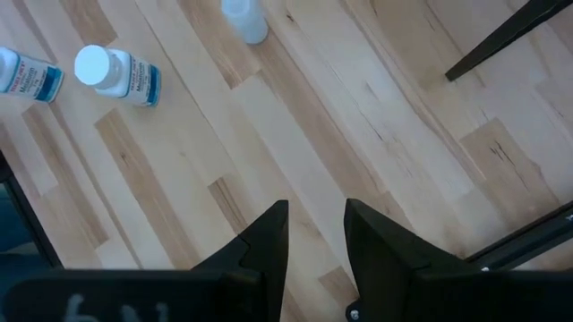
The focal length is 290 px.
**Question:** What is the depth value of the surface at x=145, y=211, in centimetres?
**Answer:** 36.0 cm

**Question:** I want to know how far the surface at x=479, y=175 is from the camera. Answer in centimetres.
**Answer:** 29.6 cm

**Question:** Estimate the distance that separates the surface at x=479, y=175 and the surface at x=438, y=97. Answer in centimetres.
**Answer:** 9.1 cm

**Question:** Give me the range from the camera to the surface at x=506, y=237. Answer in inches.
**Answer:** 11.4 in

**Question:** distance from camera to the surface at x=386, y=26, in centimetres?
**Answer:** 31.2 cm

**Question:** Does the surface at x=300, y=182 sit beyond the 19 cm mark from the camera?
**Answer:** Yes

